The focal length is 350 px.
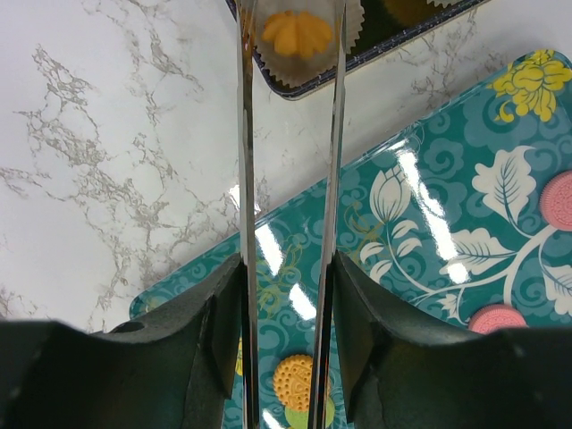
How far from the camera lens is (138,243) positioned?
0.963 feet

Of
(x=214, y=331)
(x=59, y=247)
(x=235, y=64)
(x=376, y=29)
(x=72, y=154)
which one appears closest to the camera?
(x=214, y=331)

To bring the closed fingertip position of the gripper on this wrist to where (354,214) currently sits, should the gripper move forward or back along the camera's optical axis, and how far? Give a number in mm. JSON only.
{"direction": "forward", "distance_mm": 122}

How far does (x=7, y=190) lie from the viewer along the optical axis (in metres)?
0.289

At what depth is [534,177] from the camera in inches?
10.03

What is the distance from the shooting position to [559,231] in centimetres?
26.3

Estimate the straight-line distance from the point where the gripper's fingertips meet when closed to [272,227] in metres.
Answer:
0.130

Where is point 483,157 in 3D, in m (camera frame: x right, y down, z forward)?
(0.140, -0.042, 0.254)

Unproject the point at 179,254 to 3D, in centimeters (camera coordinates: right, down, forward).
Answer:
(-9.4, 3.2, 29.3)

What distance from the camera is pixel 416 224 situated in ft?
0.883

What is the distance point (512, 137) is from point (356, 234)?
13.2cm

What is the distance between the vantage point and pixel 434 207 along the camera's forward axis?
26.5cm

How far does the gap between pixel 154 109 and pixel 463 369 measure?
0.274 metres

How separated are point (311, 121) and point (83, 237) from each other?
21.4cm

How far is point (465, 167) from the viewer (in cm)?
25.6

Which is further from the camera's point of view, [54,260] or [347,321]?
[54,260]

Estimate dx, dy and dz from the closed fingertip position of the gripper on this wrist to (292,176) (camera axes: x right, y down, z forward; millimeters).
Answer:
(3, -49, 121)

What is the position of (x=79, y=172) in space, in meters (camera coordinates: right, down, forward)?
(-0.172, -0.035, 0.281)

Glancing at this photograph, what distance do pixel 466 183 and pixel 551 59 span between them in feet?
0.307

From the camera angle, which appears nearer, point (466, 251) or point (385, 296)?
point (385, 296)

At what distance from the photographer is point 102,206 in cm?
28.7

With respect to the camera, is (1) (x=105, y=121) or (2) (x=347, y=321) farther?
(1) (x=105, y=121)

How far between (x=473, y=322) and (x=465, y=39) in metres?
0.213

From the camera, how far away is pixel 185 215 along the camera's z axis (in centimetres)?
28.5

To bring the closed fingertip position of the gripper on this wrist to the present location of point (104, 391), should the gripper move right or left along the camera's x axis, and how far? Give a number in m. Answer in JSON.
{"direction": "left", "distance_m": 0.021}

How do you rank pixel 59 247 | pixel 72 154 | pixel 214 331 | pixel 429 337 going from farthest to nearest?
pixel 59 247 > pixel 72 154 > pixel 214 331 > pixel 429 337

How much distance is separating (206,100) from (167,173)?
0.065 m
